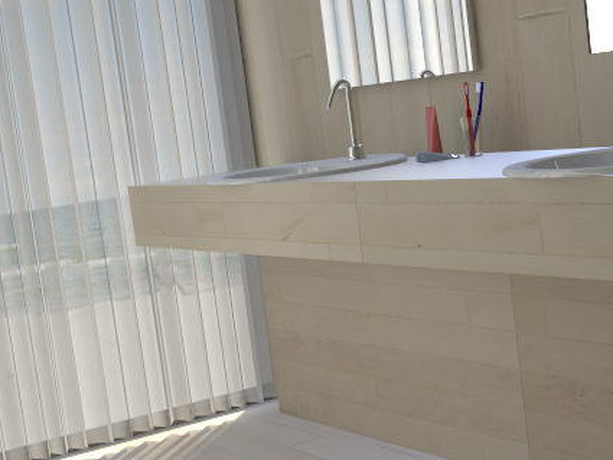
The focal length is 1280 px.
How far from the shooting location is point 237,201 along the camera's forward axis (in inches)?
125

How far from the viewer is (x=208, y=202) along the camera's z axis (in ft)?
10.9

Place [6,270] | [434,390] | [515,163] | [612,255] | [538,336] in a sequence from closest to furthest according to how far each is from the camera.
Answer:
1. [612,255]
2. [515,163]
3. [538,336]
4. [434,390]
5. [6,270]

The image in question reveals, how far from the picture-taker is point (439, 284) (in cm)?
318

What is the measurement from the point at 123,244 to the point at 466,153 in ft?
4.02

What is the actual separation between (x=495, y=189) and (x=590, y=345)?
23.7 inches

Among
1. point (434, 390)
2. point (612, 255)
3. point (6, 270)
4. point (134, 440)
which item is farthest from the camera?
point (134, 440)

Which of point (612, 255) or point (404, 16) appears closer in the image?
point (612, 255)

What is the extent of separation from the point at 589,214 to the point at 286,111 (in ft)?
6.40

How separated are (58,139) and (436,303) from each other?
1.24 meters

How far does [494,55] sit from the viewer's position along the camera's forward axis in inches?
121

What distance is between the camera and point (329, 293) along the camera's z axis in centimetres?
365

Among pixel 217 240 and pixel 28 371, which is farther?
pixel 28 371

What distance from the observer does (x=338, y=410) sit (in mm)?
3710

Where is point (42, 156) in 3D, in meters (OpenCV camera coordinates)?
(-0.75, -0.21, 3.67)

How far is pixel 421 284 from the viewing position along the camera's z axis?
3.25 m

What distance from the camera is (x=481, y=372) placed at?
3.09 meters

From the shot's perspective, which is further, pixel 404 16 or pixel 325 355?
pixel 325 355

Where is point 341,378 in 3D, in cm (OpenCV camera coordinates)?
(10, 43, 367)

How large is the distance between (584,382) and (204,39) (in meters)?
1.77

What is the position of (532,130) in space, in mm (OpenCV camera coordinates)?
(535, -235, 2995)

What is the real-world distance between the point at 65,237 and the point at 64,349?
33 centimetres

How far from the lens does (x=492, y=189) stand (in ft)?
7.61
